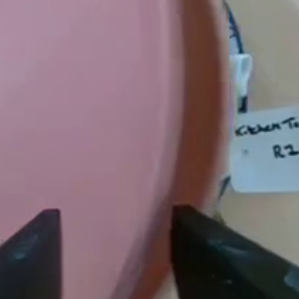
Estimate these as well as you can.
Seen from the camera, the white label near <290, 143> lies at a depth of 207 millimetres.
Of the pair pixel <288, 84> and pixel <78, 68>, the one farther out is pixel <288, 84>.
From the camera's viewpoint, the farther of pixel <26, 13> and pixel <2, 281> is pixel <26, 13>.
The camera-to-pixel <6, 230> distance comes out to 155 millimetres.
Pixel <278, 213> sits 233 millimetres from the camera.
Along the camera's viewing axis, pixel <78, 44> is 142 millimetres out.
